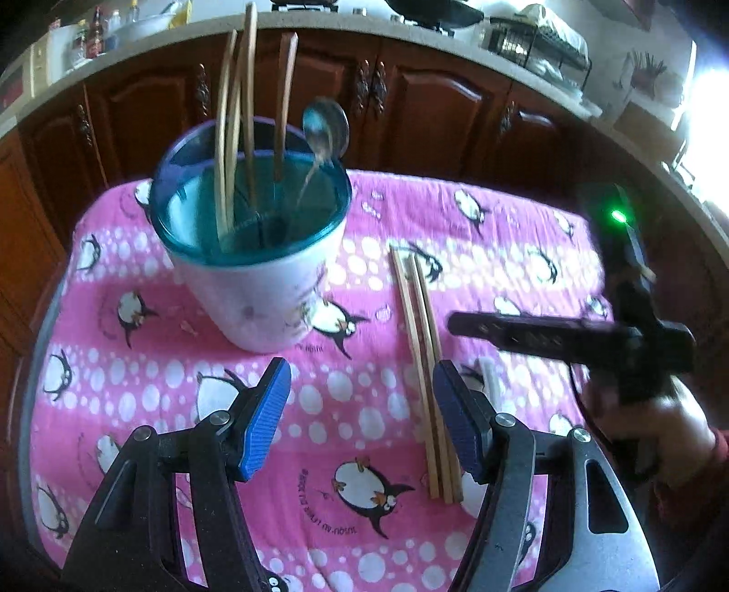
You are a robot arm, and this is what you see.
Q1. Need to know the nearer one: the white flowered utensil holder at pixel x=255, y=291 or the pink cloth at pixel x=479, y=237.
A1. white flowered utensil holder

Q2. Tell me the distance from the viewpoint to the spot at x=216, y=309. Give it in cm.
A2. 14.8

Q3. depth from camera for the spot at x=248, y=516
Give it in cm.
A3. 12.6

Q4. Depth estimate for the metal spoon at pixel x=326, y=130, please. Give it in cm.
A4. 14.6

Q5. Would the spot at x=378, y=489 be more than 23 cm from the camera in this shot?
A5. No.

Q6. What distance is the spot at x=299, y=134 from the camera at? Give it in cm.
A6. 16.5

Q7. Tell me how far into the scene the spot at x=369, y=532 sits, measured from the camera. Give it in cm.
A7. 13.3

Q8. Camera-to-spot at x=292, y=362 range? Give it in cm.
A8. 20.5

